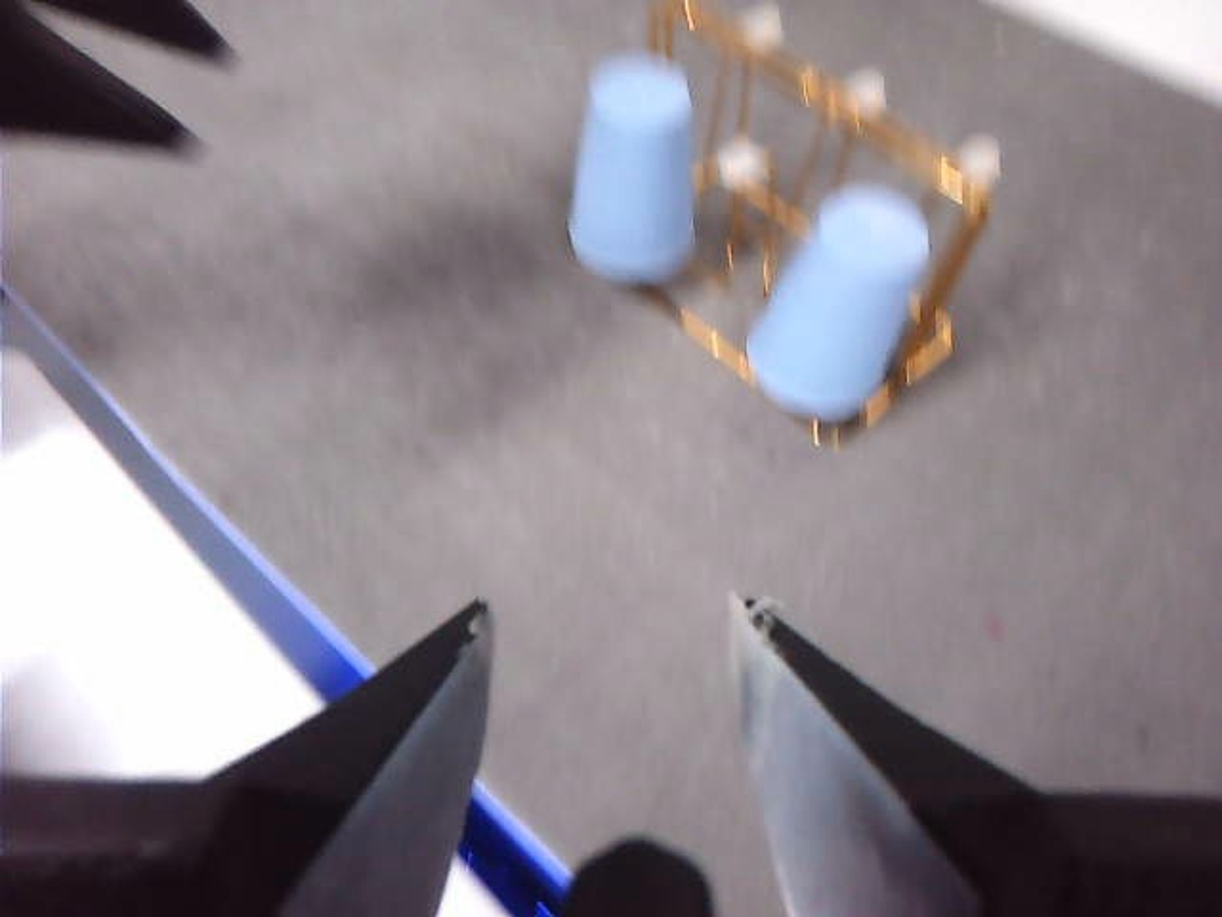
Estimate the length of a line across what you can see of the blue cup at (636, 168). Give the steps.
True span ≈ 6.6 cm
Endpoints: (577, 168), (690, 168)
Apparent span = 690 − 577 = 113 px
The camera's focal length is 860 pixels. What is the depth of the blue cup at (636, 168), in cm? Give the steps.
Depth = focal length × true span ÷ apparent span = 860 × 6.6 ÷ 113 = 50.2 cm
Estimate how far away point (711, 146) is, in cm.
65.7
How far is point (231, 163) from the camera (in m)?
0.65
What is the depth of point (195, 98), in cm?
68.6
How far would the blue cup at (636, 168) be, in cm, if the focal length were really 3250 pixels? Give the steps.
Depth = focal length × true span ÷ apparent span = 3250 × 6.6 ÷ 113 = 189.8 cm
